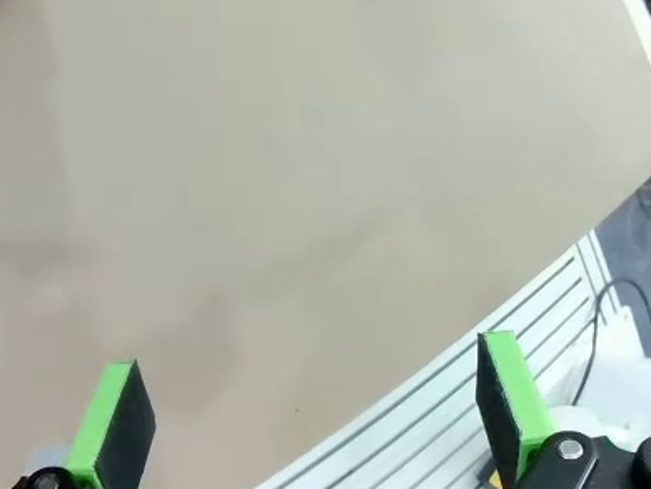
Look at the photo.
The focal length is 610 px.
### the surface at (454, 252) vs the surface at (47, 15), which is further away
surface at (454, 252)

### ok so the surface at (610, 251) and the surface at (227, 266), which one is further away from the camera in this shot
surface at (610, 251)

### Along the viewing direction, how far away is the surface at (419, 69), in mm? Leave out the unit.
468

### Tell me the distance between the camera and the surface at (212, 52). In mm, please. Leave out the unit.
381

